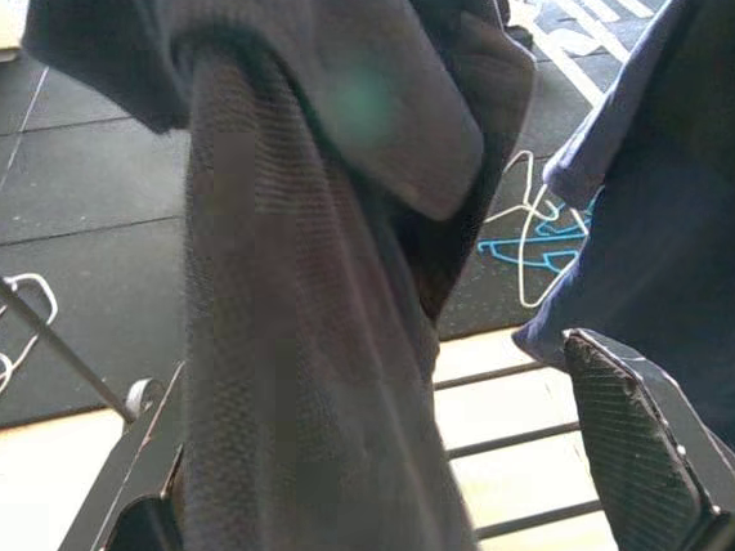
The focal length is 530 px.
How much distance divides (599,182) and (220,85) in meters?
0.405

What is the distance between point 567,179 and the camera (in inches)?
16.46

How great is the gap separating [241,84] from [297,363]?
0.037 metres

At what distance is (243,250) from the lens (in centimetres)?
6.7

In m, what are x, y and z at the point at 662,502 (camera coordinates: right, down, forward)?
(0.041, 0.032, 0.072)

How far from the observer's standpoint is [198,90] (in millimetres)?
67

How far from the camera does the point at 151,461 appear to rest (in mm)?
70

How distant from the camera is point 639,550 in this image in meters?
0.076

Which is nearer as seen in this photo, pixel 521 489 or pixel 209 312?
pixel 209 312

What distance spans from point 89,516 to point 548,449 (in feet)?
2.983

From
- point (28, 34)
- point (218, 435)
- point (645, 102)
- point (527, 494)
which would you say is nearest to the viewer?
point (218, 435)

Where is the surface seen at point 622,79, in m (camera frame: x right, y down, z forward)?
(0.184, -0.141, 0.368)

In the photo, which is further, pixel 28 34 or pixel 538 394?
pixel 538 394

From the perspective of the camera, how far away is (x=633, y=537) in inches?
3.04

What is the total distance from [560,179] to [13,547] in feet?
3.110

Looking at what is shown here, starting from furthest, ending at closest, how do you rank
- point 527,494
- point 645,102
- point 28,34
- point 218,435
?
point 527,494, point 645,102, point 28,34, point 218,435

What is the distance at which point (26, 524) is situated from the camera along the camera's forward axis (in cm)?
83.9

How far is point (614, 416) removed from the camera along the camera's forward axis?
0.085 meters

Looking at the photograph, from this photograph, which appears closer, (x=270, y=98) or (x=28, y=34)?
(x=270, y=98)

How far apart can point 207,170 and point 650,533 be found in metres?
0.079

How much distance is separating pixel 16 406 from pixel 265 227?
1.131 metres

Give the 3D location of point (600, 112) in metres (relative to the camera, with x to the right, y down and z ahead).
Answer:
(0.176, -0.123, 0.386)

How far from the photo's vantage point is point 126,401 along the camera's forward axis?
0.950 meters
